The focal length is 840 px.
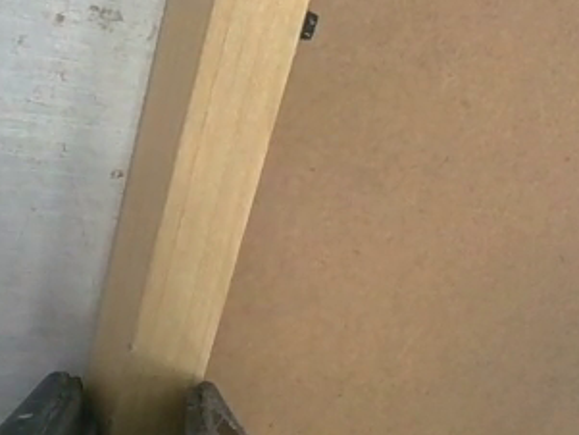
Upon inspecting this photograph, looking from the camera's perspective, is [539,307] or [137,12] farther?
[539,307]

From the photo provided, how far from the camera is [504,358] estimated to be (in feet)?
0.669

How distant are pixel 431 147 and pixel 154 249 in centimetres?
6.1

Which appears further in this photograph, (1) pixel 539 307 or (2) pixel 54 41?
(1) pixel 539 307

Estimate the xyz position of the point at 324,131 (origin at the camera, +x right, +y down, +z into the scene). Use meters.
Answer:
(0.005, -0.014, 0.148)

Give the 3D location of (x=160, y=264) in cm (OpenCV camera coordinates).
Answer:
(-2.1, 0.7, 13.0)

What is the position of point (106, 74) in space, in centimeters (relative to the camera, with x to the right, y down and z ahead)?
(-2.8, -2.2, 12.7)

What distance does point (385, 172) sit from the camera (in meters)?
0.160

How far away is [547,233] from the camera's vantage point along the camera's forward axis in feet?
0.633

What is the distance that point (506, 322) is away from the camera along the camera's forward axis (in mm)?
198

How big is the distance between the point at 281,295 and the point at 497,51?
0.059 m

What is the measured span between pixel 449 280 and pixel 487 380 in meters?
0.036

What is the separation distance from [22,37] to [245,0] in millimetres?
32

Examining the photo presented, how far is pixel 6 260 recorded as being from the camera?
129mm

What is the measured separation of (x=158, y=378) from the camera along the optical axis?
0.138 metres

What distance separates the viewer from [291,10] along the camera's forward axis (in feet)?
0.424

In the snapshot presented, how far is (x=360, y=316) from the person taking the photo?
171 mm

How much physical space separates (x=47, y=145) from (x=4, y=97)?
1.0 centimetres

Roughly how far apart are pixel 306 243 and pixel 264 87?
0.035 meters

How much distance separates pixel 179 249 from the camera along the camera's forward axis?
13.2cm
